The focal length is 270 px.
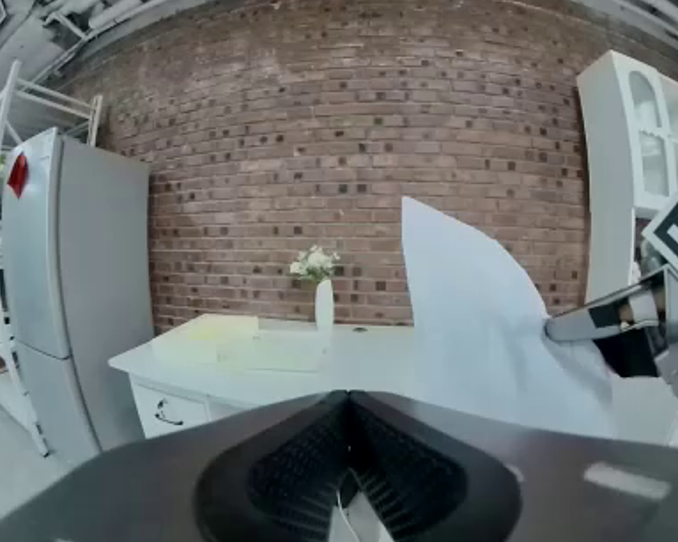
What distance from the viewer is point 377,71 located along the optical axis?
1.026 m

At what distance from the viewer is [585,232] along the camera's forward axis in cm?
96.9

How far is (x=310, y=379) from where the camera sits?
684 millimetres

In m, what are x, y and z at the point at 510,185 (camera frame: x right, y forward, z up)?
(0.748, 1.004, 0.377)

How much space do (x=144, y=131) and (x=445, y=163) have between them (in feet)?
5.248

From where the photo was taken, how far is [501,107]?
3.168 feet

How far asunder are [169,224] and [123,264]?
31.2 centimetres

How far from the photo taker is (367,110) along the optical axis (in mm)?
1054

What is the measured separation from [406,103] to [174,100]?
1.215 meters

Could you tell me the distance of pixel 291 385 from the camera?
0.656m

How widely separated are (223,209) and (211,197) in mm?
96

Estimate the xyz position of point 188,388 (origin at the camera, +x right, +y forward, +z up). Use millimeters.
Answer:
(-389, 613, -303)

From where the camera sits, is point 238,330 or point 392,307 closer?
point 238,330

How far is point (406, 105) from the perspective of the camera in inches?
40.48

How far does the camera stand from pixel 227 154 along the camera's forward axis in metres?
1.166

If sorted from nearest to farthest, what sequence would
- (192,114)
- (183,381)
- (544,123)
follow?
(183,381) < (544,123) < (192,114)

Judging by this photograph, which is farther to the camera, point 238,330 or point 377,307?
point 377,307
